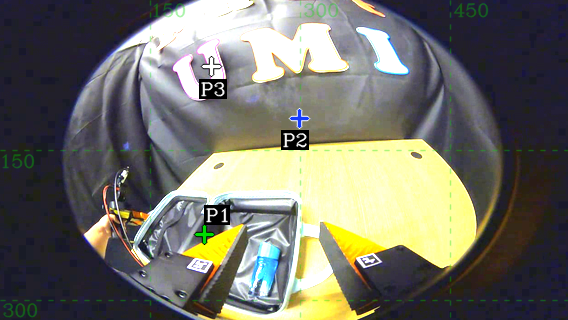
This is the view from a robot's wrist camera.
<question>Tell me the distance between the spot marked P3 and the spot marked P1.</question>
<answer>Somewhere around 67.8 centimeters.</answer>
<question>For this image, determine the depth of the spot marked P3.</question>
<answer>About 43.6 centimeters from the camera.</answer>
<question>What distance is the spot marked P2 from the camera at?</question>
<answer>I'd say 57.2 centimeters.</answer>
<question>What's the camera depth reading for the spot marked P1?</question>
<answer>I'd say 26.0 centimeters.</answer>
